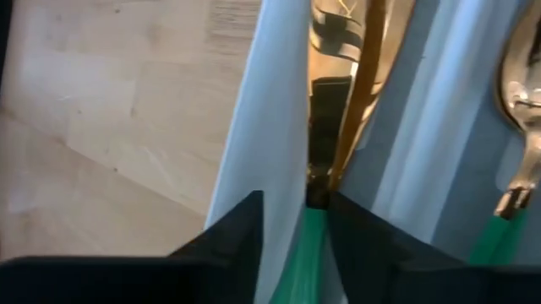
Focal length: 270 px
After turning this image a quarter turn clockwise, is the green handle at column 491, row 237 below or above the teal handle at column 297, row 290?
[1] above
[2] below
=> 2
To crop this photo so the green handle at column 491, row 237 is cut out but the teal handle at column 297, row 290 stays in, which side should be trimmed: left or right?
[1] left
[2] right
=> 2
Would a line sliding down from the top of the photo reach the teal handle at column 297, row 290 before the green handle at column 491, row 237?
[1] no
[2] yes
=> 1
